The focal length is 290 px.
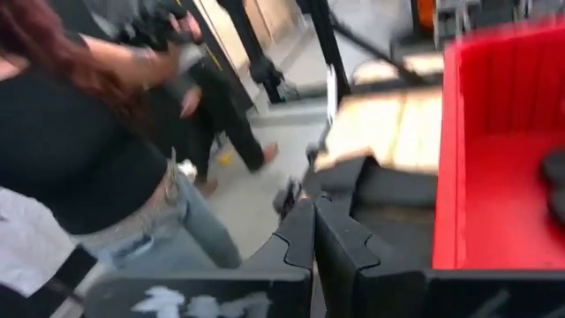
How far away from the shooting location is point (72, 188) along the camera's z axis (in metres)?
0.629

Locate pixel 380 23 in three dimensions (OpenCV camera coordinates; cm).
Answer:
(104.1, -148.7, 307.9)

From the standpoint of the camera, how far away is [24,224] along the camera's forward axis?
5.501ft

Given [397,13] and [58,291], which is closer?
[58,291]

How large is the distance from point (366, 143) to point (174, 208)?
57.0cm

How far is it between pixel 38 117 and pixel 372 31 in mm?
3123

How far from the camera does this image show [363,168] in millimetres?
581

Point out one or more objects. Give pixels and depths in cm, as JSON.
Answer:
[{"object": "person", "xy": [79, 151], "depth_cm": 59.8}]

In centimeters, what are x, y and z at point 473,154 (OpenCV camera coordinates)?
(35.6, -1.2, 53.3)

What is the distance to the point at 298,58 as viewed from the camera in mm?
3285

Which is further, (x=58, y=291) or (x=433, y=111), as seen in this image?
(x=58, y=291)

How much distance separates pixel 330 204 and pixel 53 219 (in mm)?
2281

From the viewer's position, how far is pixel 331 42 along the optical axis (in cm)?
74.0

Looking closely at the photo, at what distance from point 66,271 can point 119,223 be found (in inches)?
66.10

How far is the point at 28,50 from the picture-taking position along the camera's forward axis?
518 mm

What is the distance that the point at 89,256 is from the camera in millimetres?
2011

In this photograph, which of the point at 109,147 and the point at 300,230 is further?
the point at 109,147

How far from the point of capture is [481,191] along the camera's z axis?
47.4cm
